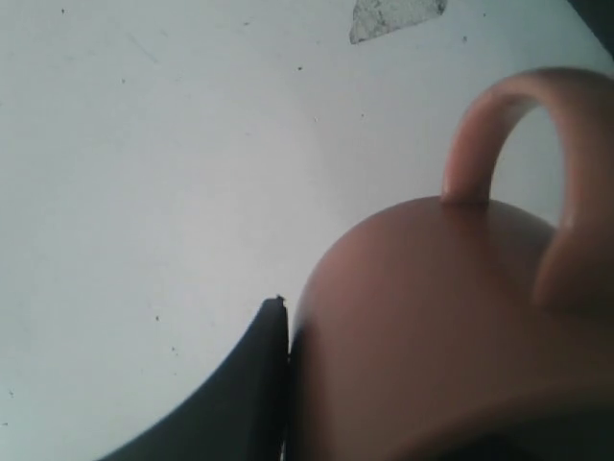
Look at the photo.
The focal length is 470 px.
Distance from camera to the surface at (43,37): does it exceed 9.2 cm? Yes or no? Yes
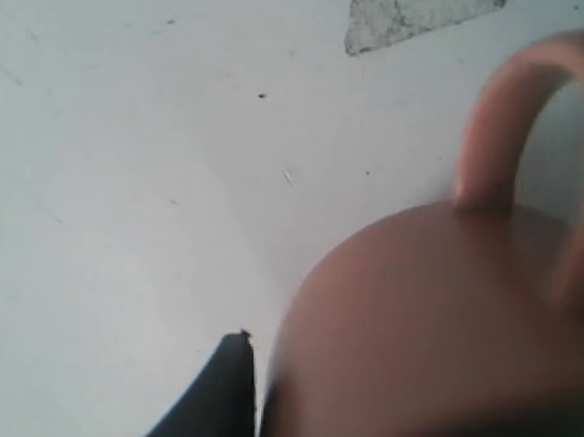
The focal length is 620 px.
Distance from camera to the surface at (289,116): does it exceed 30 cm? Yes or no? No
